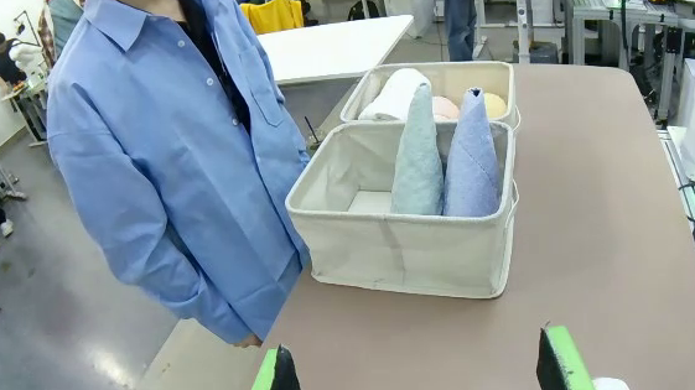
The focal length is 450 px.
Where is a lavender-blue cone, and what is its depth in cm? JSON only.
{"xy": [472, 160], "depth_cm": 57.8}
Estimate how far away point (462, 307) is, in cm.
56.8
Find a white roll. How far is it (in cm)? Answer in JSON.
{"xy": [394, 97], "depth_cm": 76.4}
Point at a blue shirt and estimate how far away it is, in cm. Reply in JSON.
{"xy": [159, 139], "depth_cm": 48.0}
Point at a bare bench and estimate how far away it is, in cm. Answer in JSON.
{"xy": [594, 225], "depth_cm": 62.5}
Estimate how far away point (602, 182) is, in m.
0.693
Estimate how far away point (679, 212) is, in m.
0.608
